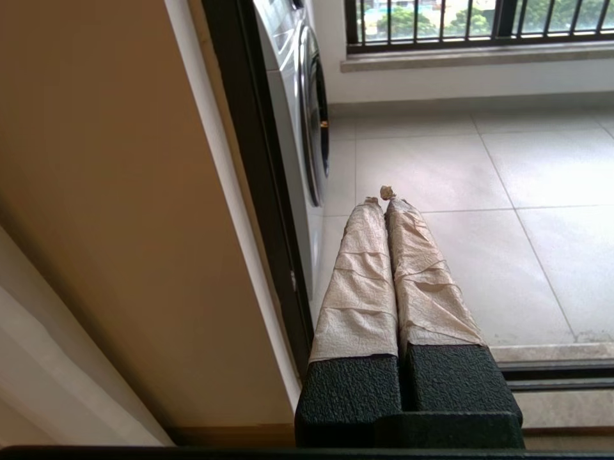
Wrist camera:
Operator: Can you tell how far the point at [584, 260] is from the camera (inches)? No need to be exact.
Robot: Approx. 49 inches.
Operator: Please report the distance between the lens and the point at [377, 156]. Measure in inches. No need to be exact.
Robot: Approx. 71 inches.
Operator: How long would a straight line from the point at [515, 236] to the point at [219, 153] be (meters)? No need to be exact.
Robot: Approx. 1.20 meters.
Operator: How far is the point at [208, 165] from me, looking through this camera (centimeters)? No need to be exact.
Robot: Approx. 47 centimeters.
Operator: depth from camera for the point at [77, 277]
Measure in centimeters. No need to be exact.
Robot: Approx. 61 centimeters.
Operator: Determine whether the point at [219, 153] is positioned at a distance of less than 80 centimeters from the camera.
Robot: Yes.
